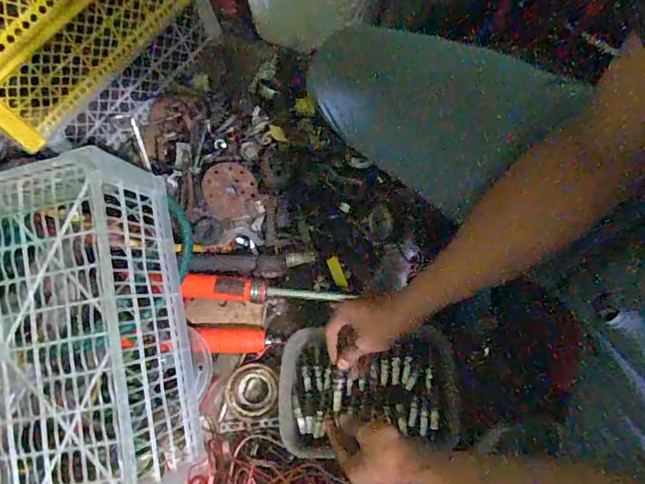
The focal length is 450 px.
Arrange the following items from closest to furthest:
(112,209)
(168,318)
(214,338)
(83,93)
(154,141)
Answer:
(112,209)
(168,318)
(214,338)
(83,93)
(154,141)

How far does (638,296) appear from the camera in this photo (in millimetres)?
406

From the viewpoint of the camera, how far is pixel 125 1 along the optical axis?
0.762 meters

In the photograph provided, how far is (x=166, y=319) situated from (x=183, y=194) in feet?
0.711

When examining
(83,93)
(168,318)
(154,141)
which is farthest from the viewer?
(154,141)

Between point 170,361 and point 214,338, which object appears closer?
point 170,361

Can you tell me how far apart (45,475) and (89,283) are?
21.1 centimetres

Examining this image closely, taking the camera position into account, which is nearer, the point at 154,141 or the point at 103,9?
the point at 103,9

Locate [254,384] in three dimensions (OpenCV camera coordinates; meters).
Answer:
(-0.105, 0.222, 0.710)

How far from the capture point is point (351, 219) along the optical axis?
29.50 inches

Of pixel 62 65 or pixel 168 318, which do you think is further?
pixel 62 65

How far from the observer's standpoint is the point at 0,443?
0.523 metres

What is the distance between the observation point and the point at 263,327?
29.28 inches

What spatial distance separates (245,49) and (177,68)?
16.8 cm

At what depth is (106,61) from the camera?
0.798 m

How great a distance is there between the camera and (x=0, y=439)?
0.524m

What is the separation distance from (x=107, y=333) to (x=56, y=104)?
441 mm

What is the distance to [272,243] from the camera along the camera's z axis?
760 mm

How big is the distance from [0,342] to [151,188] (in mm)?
248

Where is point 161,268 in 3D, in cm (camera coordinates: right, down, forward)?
(-21.7, 3.6, 62.1)

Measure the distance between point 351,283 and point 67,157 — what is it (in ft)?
1.357

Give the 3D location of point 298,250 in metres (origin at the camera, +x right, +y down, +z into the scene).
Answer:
(-0.041, 0.014, 0.763)

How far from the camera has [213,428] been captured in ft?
2.273
